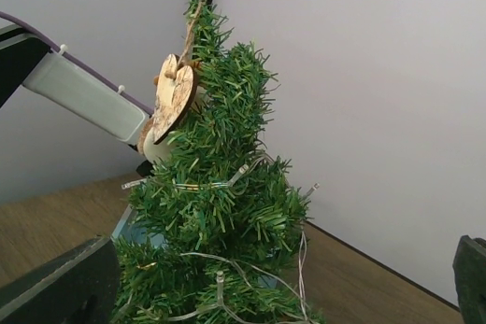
Suppose you drive the end effector forward by 300 mm. Would you still come up short of the wooden heart @ [176, 92]? Answer yes or no. no
